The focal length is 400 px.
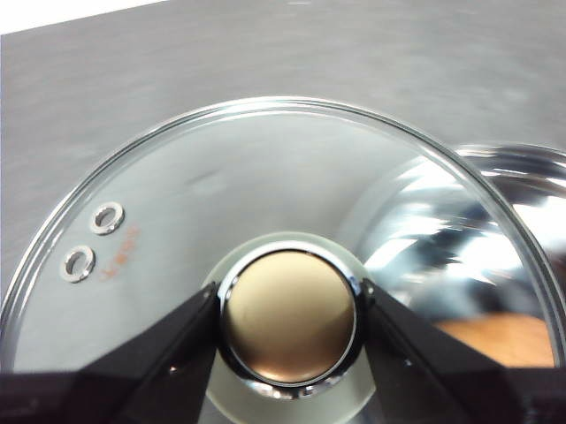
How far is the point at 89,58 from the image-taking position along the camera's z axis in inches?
19.19

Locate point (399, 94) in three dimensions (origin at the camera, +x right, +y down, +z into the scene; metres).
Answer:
(0.126, -0.136, 0.461)

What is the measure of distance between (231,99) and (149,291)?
12.95 inches

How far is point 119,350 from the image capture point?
0.286 ft

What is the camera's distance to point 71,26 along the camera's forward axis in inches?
20.17

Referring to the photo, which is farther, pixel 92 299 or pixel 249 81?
pixel 249 81

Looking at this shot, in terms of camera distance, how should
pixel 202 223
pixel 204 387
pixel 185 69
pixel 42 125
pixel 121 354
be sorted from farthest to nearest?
pixel 185 69
pixel 42 125
pixel 202 223
pixel 204 387
pixel 121 354

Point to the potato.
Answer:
[500, 339]

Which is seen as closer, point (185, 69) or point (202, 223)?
point (202, 223)

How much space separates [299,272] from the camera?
4.58 inches

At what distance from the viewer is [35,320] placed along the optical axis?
16.3 cm

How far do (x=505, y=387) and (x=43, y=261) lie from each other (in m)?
0.18

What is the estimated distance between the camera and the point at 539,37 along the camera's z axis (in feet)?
1.65

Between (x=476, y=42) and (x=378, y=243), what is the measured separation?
0.40 metres

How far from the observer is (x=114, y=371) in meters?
0.08

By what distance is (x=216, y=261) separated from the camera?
0.20 m

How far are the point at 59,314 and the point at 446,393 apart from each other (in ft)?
0.50

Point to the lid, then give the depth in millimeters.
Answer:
(222, 185), 202 millimeters

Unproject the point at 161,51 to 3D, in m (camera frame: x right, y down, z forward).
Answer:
(-0.157, -0.198, 0.495)
